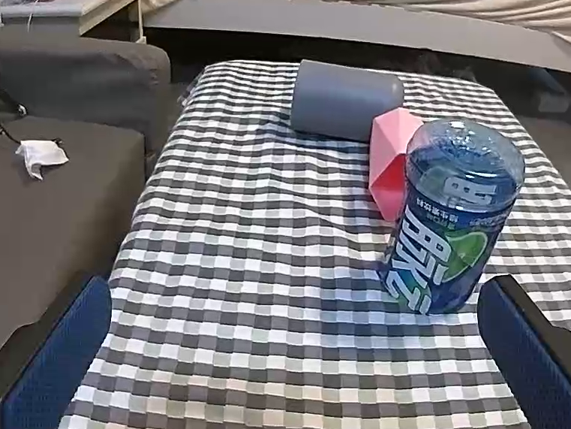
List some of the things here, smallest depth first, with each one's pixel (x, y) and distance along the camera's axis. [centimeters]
- blue plastic bottle: [464, 179]; 23.2 cm
- pink paper object: [392, 131]; 37.5 cm
- gray cylinder: [330, 100]; 42.7 cm
- white crumpled tissue: [35, 154]; 68.8 cm

